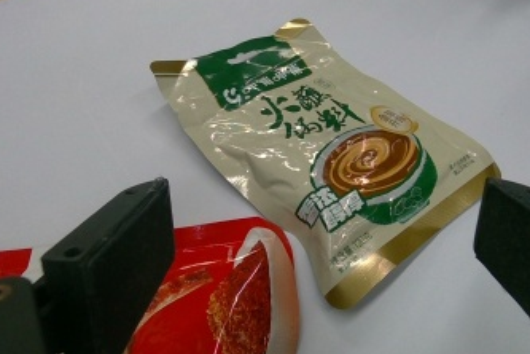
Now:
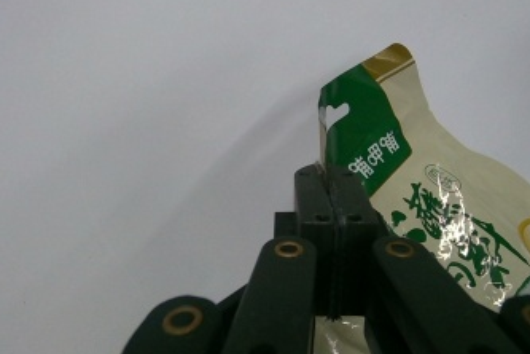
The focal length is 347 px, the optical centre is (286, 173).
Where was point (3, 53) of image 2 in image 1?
[46, 15]
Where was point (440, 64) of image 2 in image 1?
[349, 30]
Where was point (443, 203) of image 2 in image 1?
[320, 93]
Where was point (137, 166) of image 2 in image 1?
[119, 75]
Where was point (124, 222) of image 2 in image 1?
[102, 103]
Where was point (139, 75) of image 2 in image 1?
[134, 29]
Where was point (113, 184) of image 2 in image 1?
[100, 83]
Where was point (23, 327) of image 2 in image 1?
[17, 151]
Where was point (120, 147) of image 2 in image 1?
[110, 65]
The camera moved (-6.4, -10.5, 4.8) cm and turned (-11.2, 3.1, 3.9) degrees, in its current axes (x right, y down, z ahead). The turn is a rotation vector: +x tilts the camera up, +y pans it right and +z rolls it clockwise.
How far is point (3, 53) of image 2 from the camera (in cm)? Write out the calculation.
Same point in image 1: (46, 15)
Lens distortion: small
Without the rotation = (46, 15) rotated by (11.2, -3.1, -3.9) degrees = (-29, -65)
Shift in y = -65 - 53 = -118 px
Pixels from centre = -65 - 173 = -238 px
Depth = (focal length * move down - pixels from centre * move ahead) / shift = (347 * (-10.5) - (-238) * 4.8) / (-118) = (-3643.5 - (-1142.4)) / (-118) = -2501.1 / (-118) = 21.2 cm
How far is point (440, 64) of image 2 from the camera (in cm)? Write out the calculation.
Same point in image 1: (349, 30)
Lens distortion: small
Without the rotation = (349, 30) rotated by (11.2, -3.1, -3.9) degrees = (322, -60)
Shift in y = -60 - 64 = -124 px
Pixels from centre = -60 - 173 = -233 px
Depth = (focal length * move down - pixels from centre * move ahead) / shift = (347 * (-10.5) - (-233) * 4.8) / (-124) = (-3643.5 - (-1118.4)) / (-124) = -2525.1 / (-124) = 20.4 cm
